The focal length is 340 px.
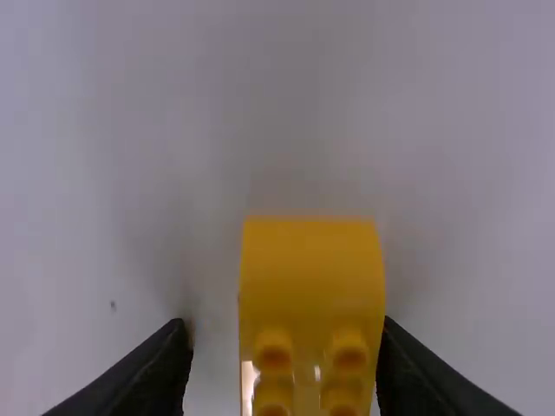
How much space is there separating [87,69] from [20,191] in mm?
35

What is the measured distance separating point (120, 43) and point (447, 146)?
77 millimetres

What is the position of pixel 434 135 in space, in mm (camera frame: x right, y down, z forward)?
(37, -18, 79)

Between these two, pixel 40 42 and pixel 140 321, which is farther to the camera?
pixel 140 321

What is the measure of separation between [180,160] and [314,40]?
0.132ft

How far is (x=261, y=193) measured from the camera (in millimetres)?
83

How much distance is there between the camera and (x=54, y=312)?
3.68 inches

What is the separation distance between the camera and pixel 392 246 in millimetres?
89

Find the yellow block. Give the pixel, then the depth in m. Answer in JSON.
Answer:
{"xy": [312, 269], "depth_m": 0.073}

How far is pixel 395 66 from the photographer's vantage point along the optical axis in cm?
7.4

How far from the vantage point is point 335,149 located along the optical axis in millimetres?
80

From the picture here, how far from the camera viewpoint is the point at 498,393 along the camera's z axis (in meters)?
0.106

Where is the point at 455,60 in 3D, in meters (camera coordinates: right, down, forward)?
(0.039, -0.033, 0.074)

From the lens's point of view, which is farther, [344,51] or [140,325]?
[140,325]

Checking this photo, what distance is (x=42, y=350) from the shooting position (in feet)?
0.321

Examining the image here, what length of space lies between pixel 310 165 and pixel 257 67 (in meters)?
0.025

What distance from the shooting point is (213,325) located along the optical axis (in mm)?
96
